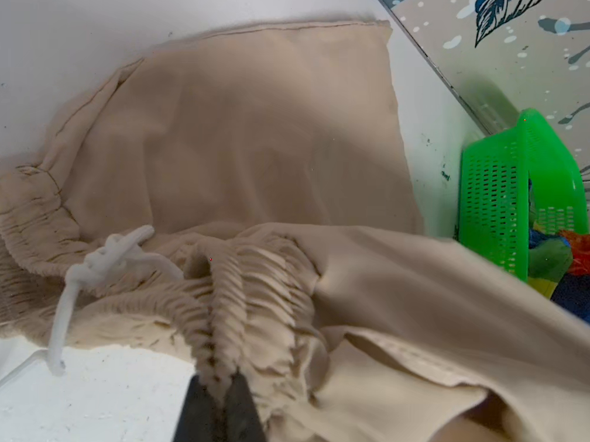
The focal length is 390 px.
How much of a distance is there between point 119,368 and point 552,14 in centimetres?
68.9

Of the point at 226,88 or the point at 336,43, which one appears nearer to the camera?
the point at 226,88

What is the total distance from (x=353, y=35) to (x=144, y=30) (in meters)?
0.291

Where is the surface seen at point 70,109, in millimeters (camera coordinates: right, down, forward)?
(-162, -74, 252)

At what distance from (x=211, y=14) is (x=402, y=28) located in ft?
1.318

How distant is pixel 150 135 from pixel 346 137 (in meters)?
0.261

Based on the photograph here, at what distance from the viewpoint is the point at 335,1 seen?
486 mm

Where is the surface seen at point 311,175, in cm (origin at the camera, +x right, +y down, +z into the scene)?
(1.3, -4.6, 41.7)

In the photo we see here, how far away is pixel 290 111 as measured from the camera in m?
0.405

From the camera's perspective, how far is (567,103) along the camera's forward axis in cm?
74.7

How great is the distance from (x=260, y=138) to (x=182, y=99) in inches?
3.43

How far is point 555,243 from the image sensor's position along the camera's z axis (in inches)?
25.96

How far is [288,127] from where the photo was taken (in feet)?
1.304

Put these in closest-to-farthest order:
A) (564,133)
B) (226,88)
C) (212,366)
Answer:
(212,366) < (226,88) < (564,133)

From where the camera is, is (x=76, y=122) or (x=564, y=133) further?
(x=564, y=133)

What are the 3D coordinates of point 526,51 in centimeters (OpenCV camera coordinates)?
(34.6, -25.0, 66.6)

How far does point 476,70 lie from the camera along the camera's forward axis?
71.4cm

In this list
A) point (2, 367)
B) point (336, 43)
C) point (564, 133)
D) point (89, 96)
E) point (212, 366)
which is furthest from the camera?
point (564, 133)

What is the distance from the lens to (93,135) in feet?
0.828

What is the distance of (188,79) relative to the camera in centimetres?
31.7

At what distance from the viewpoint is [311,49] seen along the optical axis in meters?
0.439

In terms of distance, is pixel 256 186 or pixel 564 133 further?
pixel 564 133

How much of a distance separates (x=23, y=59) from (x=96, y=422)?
238 mm
